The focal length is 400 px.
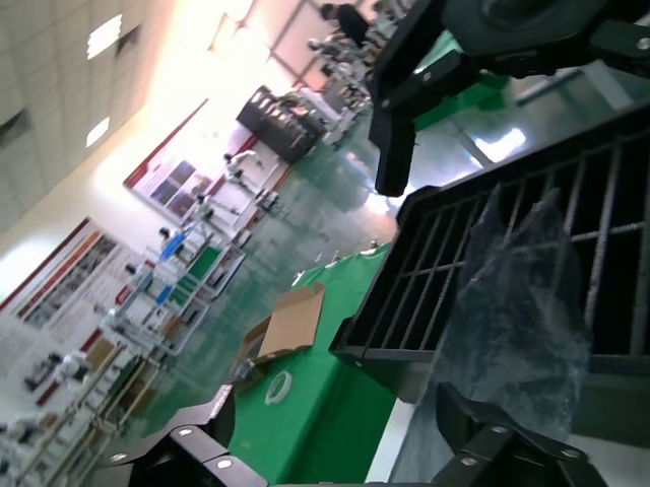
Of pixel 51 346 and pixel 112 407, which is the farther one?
pixel 51 346

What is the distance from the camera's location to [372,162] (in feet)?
14.226

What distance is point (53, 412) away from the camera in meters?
5.632

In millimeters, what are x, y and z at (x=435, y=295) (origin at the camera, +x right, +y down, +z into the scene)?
(158, 76, 558)

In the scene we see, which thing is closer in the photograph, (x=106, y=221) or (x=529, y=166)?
(x=529, y=166)

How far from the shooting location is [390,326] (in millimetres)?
606

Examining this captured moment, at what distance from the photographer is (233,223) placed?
7.439 meters

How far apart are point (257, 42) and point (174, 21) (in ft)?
5.241

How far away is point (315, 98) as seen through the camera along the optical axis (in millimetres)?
6009

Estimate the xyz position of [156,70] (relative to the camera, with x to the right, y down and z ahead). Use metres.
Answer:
(-2.884, -2.985, 6.895)

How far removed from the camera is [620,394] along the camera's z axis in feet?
1.029

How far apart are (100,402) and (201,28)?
6.384 meters

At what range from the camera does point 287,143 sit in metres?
7.887

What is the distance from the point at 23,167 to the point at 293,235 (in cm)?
399.7

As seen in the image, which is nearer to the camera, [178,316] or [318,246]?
[318,246]

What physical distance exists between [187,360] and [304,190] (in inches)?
118.89

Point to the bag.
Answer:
(518, 294)

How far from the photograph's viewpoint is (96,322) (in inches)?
259.93
